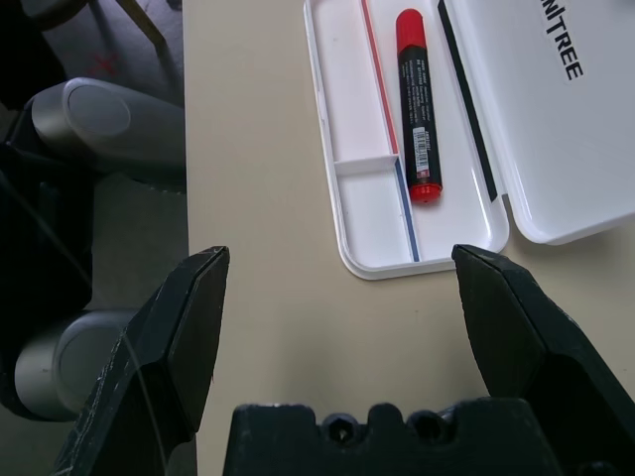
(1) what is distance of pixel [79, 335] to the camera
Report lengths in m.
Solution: 0.320
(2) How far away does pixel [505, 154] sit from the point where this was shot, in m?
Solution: 0.210
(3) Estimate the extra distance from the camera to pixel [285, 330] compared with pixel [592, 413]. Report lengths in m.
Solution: 0.133
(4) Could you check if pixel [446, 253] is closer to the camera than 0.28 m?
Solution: Yes.
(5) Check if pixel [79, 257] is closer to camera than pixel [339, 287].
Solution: No.
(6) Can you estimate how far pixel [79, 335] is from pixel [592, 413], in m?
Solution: 0.351
